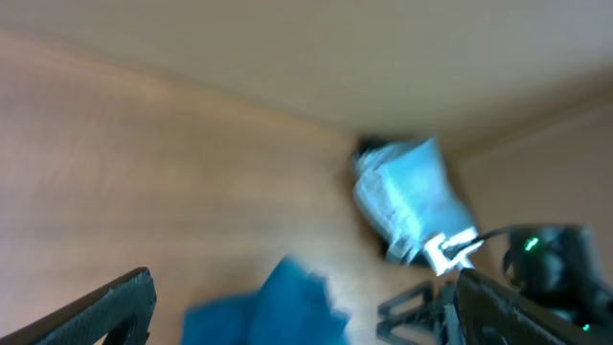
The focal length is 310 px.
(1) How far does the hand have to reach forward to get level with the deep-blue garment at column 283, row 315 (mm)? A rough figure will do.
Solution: 158
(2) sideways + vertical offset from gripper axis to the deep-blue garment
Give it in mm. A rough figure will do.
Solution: 24 left and 208 down
